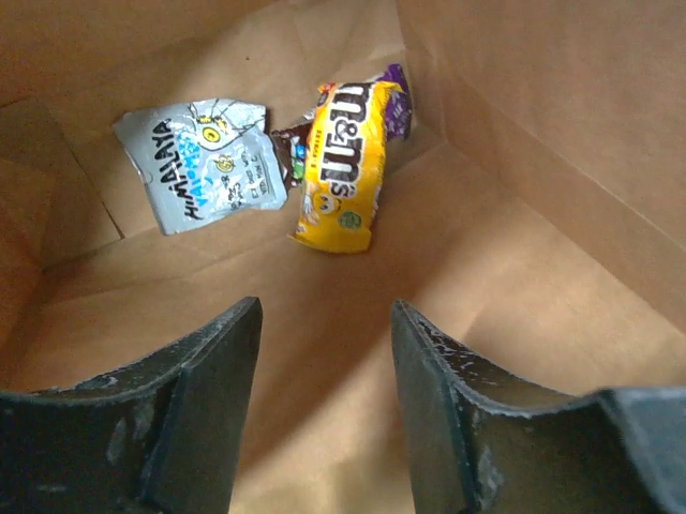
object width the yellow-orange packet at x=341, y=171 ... 52mm
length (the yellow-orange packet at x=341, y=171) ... 114mm
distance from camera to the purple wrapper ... 297mm
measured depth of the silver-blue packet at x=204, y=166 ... 299mm
